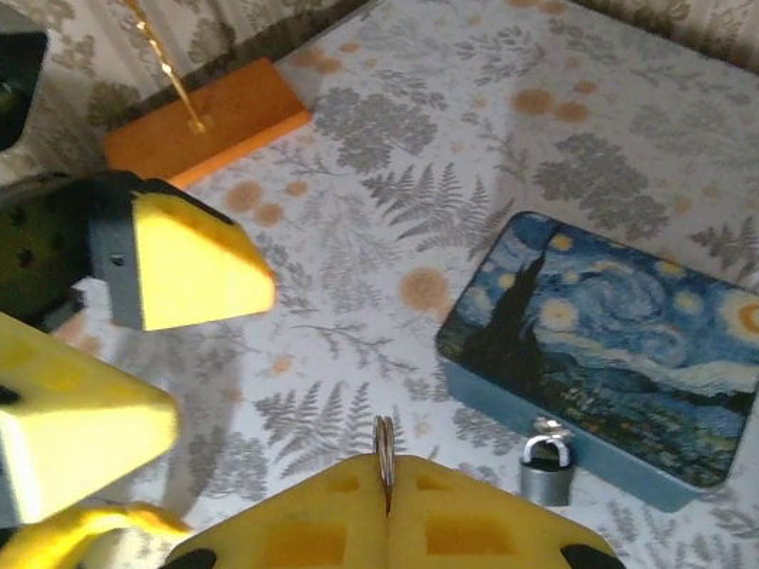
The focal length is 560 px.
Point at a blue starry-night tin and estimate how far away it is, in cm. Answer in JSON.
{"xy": [618, 330], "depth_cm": 33.4}
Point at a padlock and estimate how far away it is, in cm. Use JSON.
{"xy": [543, 464], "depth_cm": 34.6}
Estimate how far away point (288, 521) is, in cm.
7.1
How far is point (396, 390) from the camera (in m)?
0.419
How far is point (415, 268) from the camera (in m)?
0.475
